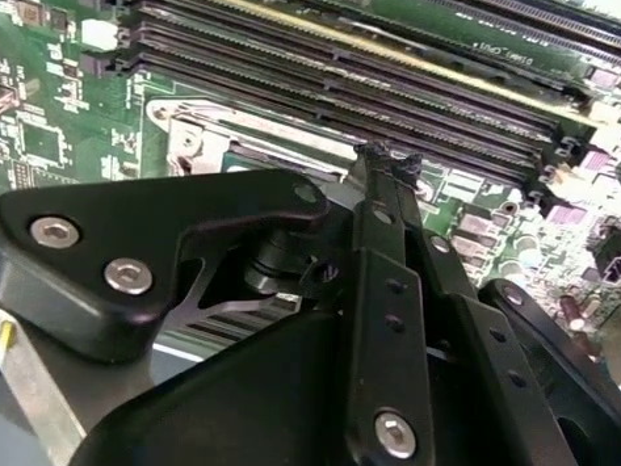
### Checking: how far is the socket at x=205, y=139 from my camera right now?
approx. 7.0 inches

### what is distance of the spot at x=205, y=196 to the camera
approx. 3.8 inches

### Estimate the distance from the camera to the spot at x=310, y=425.
approx. 2.7 inches

### If I'm looking through this camera, how far away is the spot at x=230, y=302?
approx. 4.0 inches

### How far does the camera sit from the spot at x=532, y=201?
approx. 6.2 inches

### Can you tell how far the spot at x=324, y=134 is from the camera?
approx. 6.9 inches

